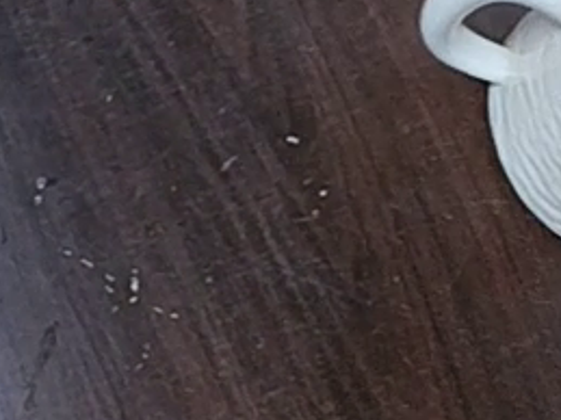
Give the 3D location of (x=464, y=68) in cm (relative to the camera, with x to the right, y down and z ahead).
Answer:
(6.8, -5.0, 26.0)

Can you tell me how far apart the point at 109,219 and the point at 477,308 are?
134 mm

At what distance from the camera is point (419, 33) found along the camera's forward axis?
0.278 m

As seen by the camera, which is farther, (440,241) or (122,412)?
(440,241)

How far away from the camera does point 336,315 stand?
251 mm

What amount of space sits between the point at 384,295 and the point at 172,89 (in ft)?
0.343

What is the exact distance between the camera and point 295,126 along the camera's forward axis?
263mm

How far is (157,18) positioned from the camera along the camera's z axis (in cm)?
26.6

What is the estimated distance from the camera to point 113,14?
264 mm

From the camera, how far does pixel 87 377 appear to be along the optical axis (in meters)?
0.236

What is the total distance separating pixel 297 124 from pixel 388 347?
85 millimetres

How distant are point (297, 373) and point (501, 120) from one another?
11.5 cm

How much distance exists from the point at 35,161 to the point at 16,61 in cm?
4.0

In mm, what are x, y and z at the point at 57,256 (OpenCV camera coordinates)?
(-76, 16, 243)

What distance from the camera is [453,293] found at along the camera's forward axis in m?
0.257

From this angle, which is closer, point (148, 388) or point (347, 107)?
point (148, 388)

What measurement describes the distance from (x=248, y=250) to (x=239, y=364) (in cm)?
3.9

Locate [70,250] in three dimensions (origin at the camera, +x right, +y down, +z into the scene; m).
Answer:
(-0.071, 0.014, 0.244)

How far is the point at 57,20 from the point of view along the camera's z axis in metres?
0.261

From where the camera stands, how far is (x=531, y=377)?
255 mm
